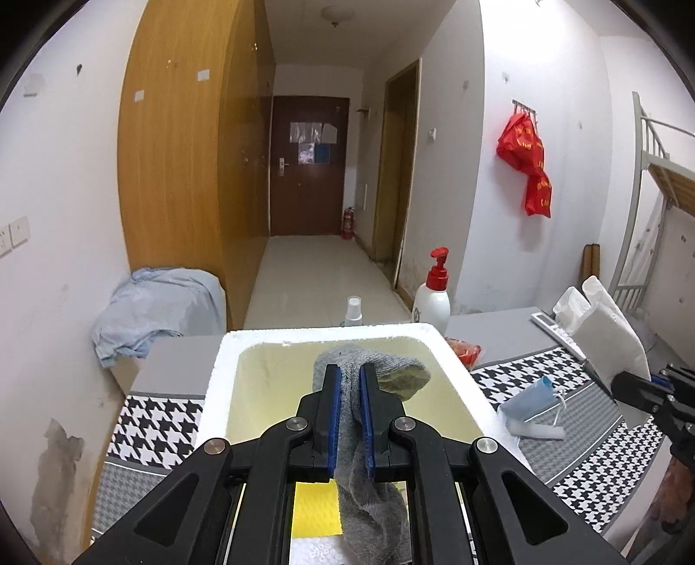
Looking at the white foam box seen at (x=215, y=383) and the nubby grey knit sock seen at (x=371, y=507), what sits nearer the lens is the nubby grey knit sock.
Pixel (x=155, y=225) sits 1.04 m from the camera.
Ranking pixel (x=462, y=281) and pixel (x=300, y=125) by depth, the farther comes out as pixel (x=300, y=125).
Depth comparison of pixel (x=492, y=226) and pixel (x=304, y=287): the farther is pixel (x=304, y=287).
